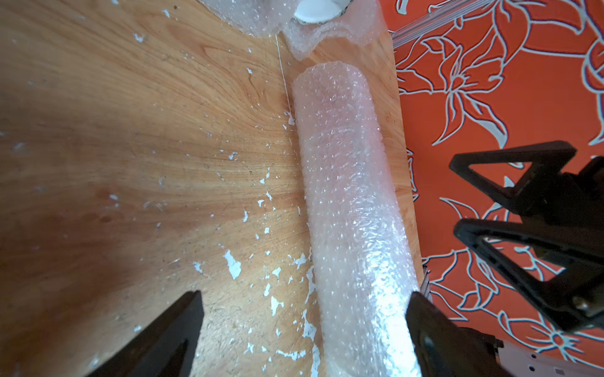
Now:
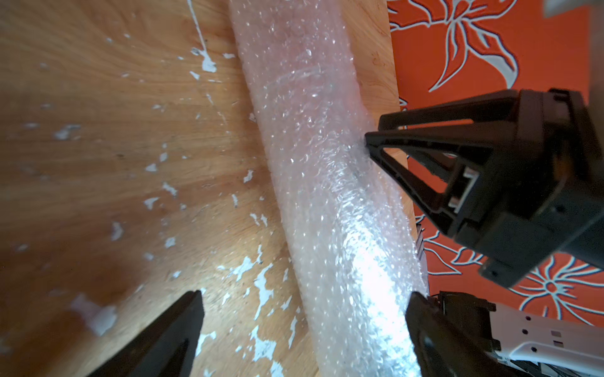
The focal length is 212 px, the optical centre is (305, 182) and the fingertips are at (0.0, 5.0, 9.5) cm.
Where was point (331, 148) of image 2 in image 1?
[354, 184]
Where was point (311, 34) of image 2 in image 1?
[348, 105]
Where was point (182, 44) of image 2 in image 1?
[280, 108]
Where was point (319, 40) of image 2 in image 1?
[354, 109]
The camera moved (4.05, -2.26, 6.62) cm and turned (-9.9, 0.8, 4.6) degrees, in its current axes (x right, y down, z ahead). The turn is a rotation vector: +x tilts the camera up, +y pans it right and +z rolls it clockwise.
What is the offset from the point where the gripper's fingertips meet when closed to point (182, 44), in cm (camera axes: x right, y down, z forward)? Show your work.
Same point in image 1: (280, 108)
Lens distortion: small
Without the rotation = (280, 108) rotated by (9.9, -0.8, -4.6) degrees = (267, 66)
Disparity in x = 267 - 182 = 85 px
Pixels from centre = 267 - 305 = -38 px
Depth = (focal length * move right - pixels from centre * move ahead) / disparity = (212 * 4.05 - (-38) * 6.62) / 85 = (858.6 - (-251.56)) / 85 = 1110.16 / 85 = 13.1 cm
Right of the camera ~ -7.7 cm
Down from the camera ~ -8.1 cm
From the fingertips = (right, down, depth) - fingertips = (-7.7, -8.1, 13.1) - (0.0, 5.0, 9.5) = (-7.7, -13.1, 3.6) cm
Would the fingertips close on that exact spot? no
